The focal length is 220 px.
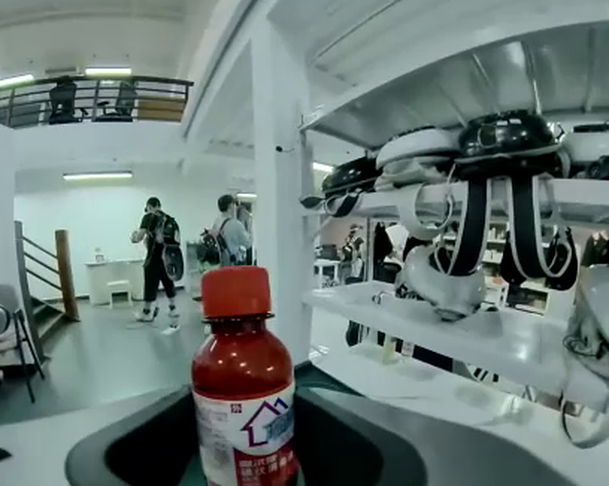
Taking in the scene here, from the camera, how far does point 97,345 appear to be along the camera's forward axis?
5.039ft

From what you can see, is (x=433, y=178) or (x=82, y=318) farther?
(x=82, y=318)

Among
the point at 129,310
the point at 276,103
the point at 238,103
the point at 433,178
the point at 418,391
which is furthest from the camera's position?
the point at 129,310

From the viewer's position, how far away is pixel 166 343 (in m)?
1.84

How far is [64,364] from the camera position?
107.5 centimetres

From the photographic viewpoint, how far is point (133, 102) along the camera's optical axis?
107.28 inches

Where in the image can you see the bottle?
(245, 415)

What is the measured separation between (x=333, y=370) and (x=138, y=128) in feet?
12.87

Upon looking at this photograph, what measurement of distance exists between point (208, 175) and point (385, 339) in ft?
14.95

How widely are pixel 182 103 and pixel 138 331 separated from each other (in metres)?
3.56

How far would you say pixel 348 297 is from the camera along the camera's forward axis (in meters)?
1.06

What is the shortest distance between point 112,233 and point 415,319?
465.5cm

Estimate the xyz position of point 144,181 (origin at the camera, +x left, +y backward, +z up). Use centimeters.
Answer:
(299.3, -366.1, 132.6)

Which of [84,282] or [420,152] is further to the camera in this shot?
[84,282]

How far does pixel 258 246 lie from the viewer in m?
1.25

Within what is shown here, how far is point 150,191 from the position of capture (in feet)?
12.27

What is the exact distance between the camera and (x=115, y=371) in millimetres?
1212

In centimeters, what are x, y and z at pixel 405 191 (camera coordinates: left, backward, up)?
(-30.2, -68.6, 15.6)
